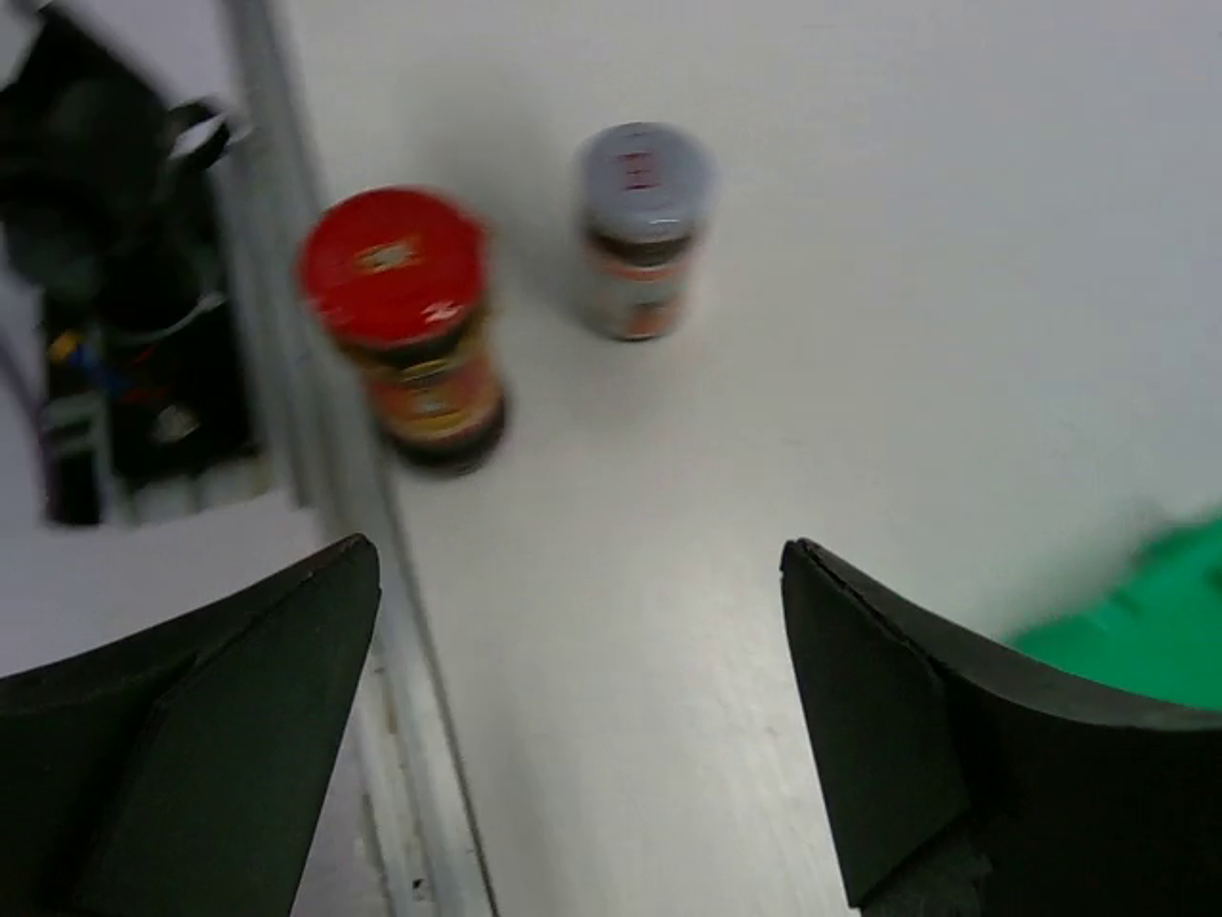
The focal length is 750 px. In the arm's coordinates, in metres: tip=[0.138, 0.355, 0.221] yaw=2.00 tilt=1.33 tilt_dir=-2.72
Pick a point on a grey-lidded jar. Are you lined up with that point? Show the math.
Grey-lidded jar: at (646, 176)
Going straight down, the gripper lands at: (580, 702)
Gap right in the picture ≈ 0.025 m
Gap up in the picture ≈ 0.210 m
Picture right, in the arm's axes = (cos(yaw), sin(yaw)) = (cos(2.00), sin(2.00)) = (-0.416, 0.909)
Picture up, in the arm's axes = (-sin(yaw), cos(yaw)) = (-0.909, -0.416)
Move = gap right × picture right + gap up × picture up = 0.025 × (-0.416, 0.909) + 0.210 × (-0.909, -0.416) = (-0.201, -0.065) m
Goal = tip + move = (0.138, 0.355) + (-0.201, -0.065) = (-0.063, 0.290) m
Length of the move = √((-0.201)² + (-0.065)²) = 0.211 m
Lined up (within 0.02 m)? 0.211 ≥ 0.02, so no
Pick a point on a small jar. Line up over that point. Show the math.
Small jar: at (392, 258)
Going straight down, the gripper lands at: (580, 702)
Gap right in the picture ≈ -0.069 m
Gap up in the picture ≈ 0.128 m
Picture right, in the arm's axes = (cos(yaw), sin(yaw)) = (cos(2.00), sin(2.00)) = (-0.416, 0.909)
Picture up, in the arm's axes = (-sin(yaw), cos(yaw)) = (-0.909, -0.416)
Move = gap right × picture right + gap up × picture up = -0.069 × (-0.416, 0.909) + 0.128 × (-0.909, -0.416) = (-0.088, -0.116) m
Goal = tip + move = (0.138, 0.355) + (-0.088, -0.116) = (0.050, 0.239) m
Length of the move = √((-0.088)² + (-0.116)²) = 0.146 m
Lined up before the move (within 0.02 m)? 0.146 ≥ 0.02, so no
